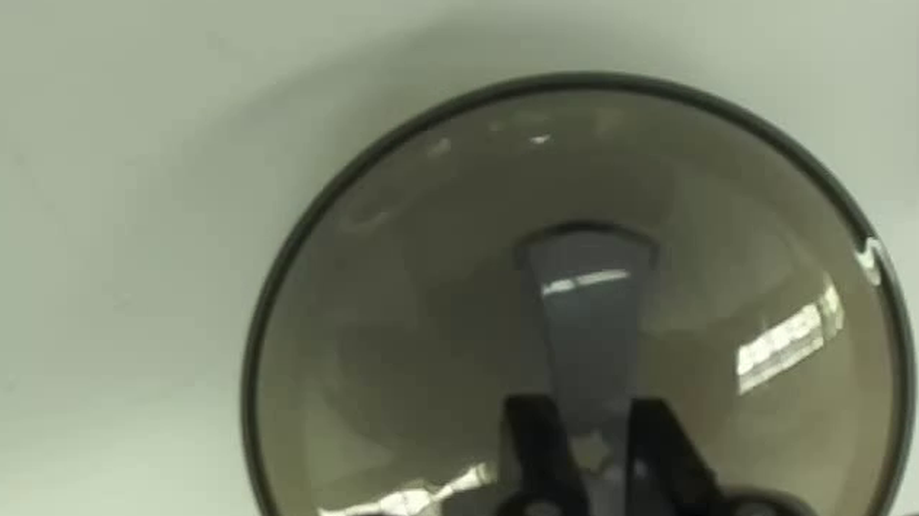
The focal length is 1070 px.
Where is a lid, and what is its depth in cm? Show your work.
Location: (591, 246)
Opposite edges: (256, 313), (901, 305)
Size in pixels = √((901 - 256)² + (313 - 305)²) = 645 px
Actual size ≈ 10.9 cm
Distance = focal length × actual size / size in pixels = 1070 × 10.9 / 645 = 18.1 cm
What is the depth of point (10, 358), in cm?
22.0
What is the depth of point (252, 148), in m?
0.205
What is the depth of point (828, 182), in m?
0.174
